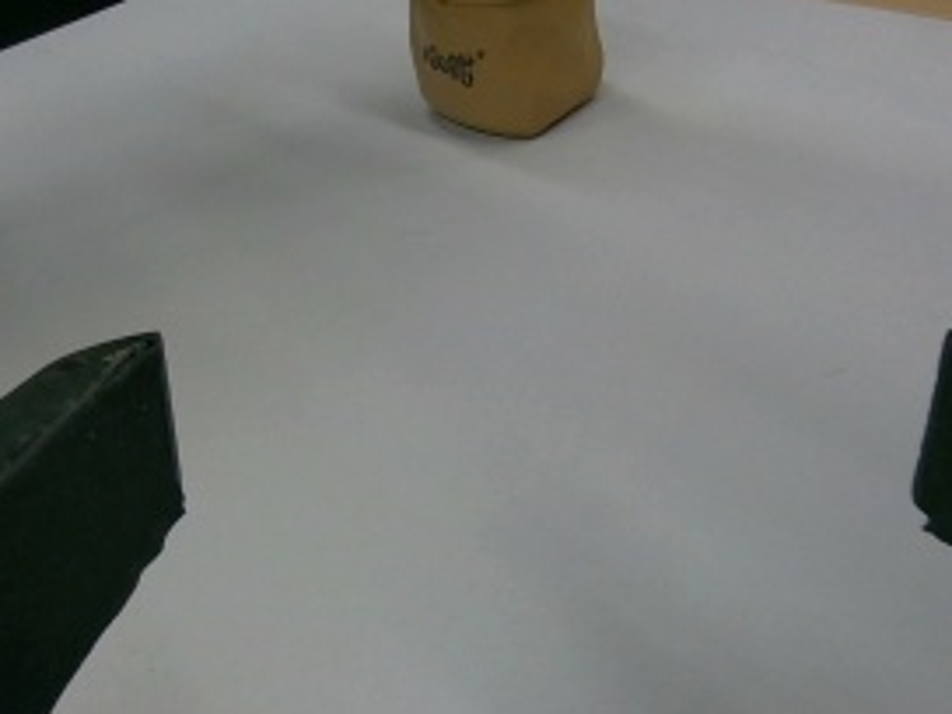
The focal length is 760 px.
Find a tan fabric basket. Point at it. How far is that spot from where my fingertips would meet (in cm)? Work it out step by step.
Where the fingertips would meet: at (534, 351), depth ~ 11.2 cm
Tan fabric basket: at (505, 33), depth ~ 29.3 cm
Forward = object depth - fingertip depth = 29.3 - 11.2 = 18.1 cm
Right of the fingertips ~ 0.3 cm
Down from the fingertips ~ -11.2 cm
Straight-line distance = sqrt(forward**2 + right**2 + down**2) = sqrt(18.1**2 + 0.3**2 + (-11.2)**2) = 21.3 cm
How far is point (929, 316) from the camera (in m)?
0.211
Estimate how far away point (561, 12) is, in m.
0.295
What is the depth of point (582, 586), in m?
0.169
